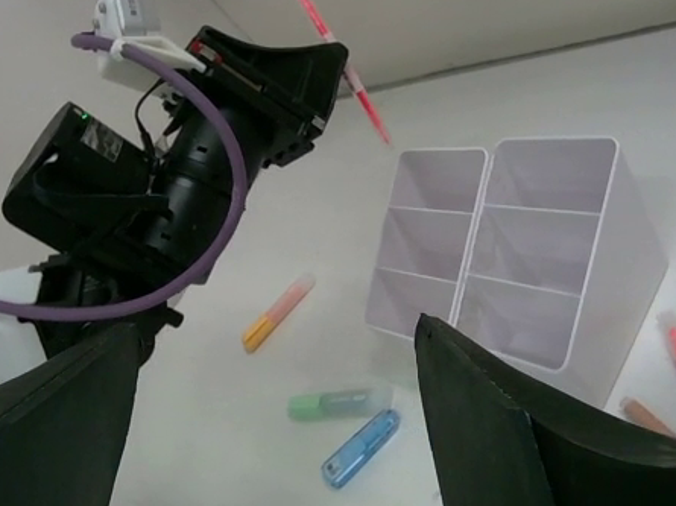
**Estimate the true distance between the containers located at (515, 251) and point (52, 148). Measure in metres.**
That's roughly 0.35 metres.

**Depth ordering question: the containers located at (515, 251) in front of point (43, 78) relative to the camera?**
Yes.

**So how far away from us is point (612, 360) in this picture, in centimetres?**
About 43 centimetres from the camera.

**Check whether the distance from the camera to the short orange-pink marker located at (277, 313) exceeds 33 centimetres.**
Yes.

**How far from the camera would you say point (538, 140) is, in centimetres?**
44 centimetres or so.

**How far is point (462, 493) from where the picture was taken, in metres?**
About 0.11 metres from the camera.

